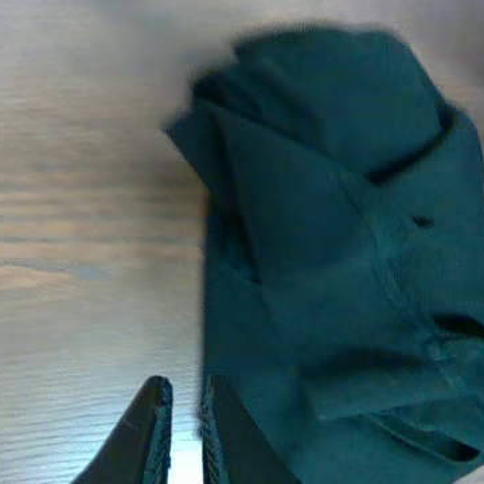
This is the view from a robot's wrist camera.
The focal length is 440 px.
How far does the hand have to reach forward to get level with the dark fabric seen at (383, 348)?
~5.1 in.
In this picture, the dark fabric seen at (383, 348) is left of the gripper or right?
Right.
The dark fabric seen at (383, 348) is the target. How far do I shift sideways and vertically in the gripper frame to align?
Right by 4.7 in; down by 3.7 in.
